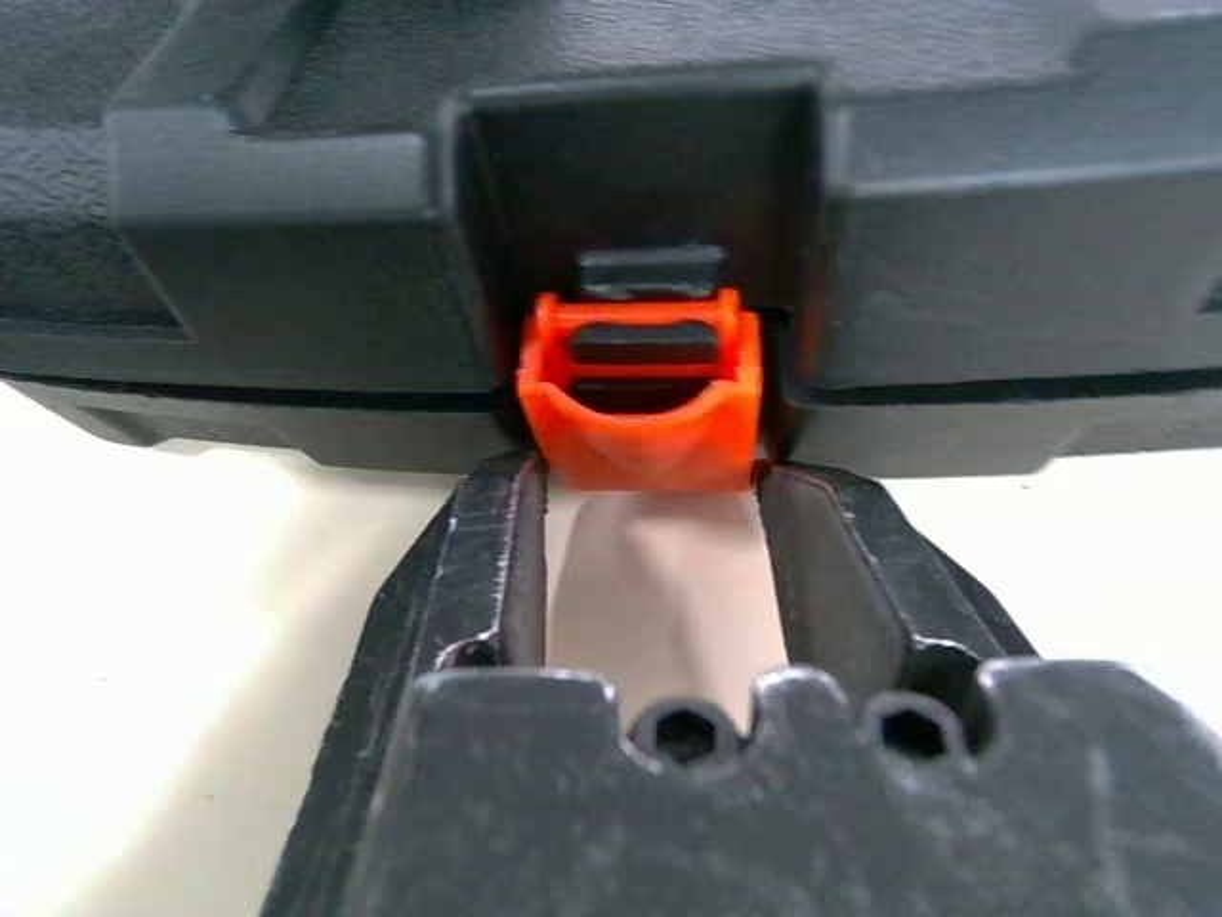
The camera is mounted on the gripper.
If the black tool case near (x=291, y=218) slid sideways at a constant speed, which way, left or right, would get it out of the photo sooner?
left
What sign is the black tool case near (x=291, y=218)'s horizontal offset from centre if rightward counts as positive, positive or negative?
negative
